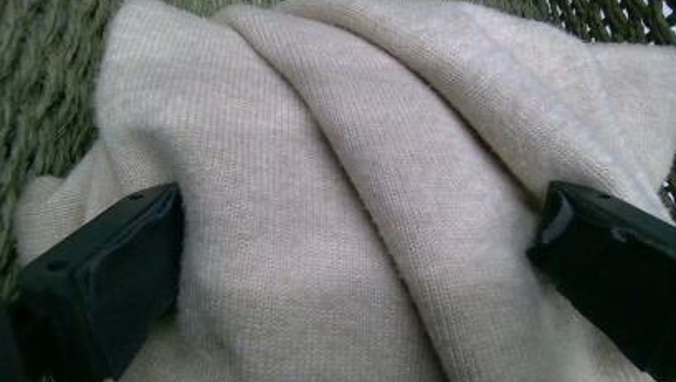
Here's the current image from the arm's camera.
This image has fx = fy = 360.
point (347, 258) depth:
83mm.
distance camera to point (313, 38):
101mm.
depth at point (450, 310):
77mm.
